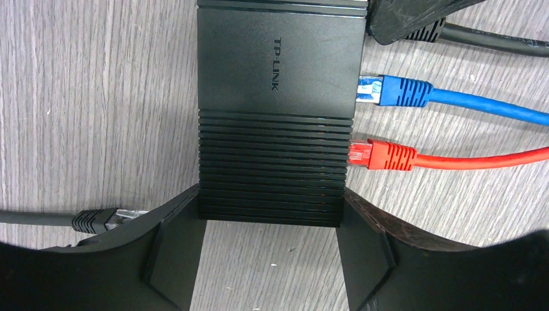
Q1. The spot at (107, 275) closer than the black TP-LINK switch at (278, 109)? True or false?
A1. True

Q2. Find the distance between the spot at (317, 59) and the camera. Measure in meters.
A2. It's about 0.108 m away.

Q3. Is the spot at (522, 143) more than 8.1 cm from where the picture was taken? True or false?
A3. True

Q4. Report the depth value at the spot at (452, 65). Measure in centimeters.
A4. 13.4 cm or so.

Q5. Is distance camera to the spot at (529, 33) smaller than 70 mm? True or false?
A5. False

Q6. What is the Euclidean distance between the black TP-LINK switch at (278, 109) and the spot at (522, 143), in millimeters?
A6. 131 mm or so.

